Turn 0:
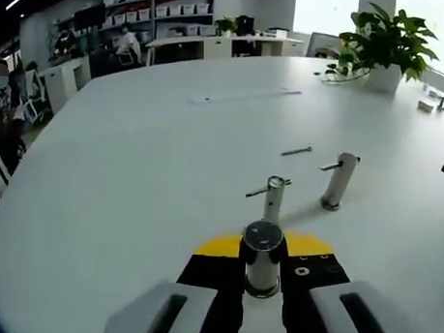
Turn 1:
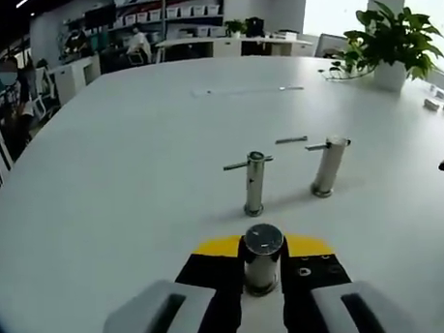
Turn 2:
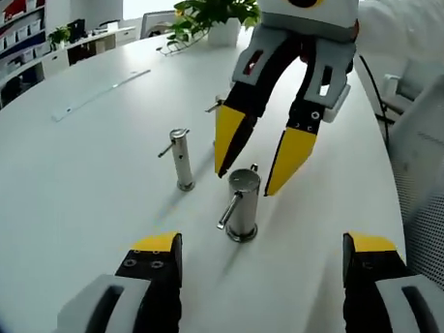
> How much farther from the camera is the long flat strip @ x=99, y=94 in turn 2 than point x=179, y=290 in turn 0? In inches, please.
13.0
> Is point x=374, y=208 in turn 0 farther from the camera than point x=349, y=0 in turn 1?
nope
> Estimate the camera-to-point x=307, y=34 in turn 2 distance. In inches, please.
5.0
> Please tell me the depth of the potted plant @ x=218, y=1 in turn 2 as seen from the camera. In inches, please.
23.9
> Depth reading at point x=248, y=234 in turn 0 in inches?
4.1
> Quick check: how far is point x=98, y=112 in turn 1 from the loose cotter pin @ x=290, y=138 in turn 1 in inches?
17.4
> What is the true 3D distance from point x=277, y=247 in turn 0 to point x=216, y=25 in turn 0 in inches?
142.4
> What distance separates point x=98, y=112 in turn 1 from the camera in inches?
16.7
